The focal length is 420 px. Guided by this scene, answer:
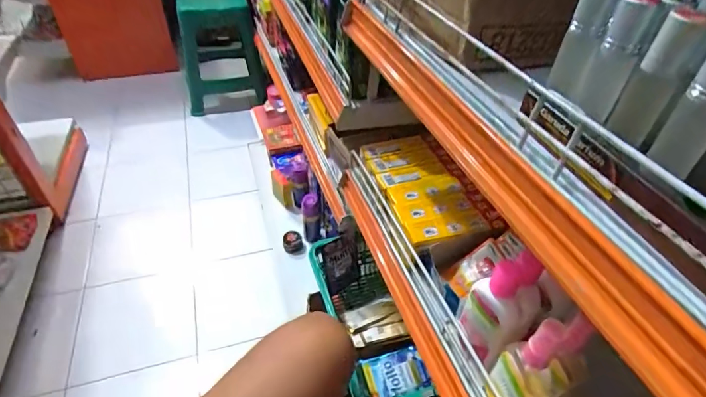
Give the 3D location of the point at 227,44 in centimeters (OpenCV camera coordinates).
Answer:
(-63.6, -78.4, 212.7)

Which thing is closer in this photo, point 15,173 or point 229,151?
point 15,173

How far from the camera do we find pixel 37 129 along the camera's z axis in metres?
1.637

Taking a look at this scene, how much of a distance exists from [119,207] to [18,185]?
1.687 ft

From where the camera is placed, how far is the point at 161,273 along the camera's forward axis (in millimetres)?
1568

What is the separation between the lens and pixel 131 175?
1.756m

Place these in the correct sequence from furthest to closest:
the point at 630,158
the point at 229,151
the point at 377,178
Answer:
the point at 229,151, the point at 377,178, the point at 630,158

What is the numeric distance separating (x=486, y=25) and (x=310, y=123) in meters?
0.713

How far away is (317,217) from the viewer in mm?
1209

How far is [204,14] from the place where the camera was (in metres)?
1.892

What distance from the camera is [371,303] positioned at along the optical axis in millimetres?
746

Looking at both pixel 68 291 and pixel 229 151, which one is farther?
pixel 229 151

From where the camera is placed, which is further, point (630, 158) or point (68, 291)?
point (68, 291)

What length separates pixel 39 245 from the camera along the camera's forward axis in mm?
1186

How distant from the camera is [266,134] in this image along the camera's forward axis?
1.558 m

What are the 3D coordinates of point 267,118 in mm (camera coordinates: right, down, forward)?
(-343, -319, 1671)

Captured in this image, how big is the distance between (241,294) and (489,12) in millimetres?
1409

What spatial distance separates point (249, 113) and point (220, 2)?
468 mm

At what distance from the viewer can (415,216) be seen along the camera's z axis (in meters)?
0.507

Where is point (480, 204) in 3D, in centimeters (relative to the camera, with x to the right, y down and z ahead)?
(16.0, 0.8, 52.7)

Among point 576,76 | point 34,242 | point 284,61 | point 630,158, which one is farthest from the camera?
point 34,242

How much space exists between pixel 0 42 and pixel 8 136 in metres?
0.373

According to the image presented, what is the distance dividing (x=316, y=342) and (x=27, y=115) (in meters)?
1.745
